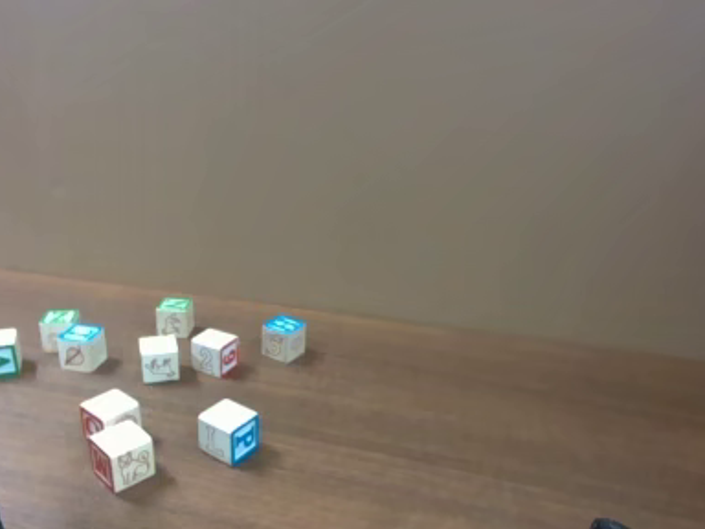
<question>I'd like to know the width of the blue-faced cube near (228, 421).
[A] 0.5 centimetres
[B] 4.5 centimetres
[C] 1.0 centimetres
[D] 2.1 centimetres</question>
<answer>[B]</answer>
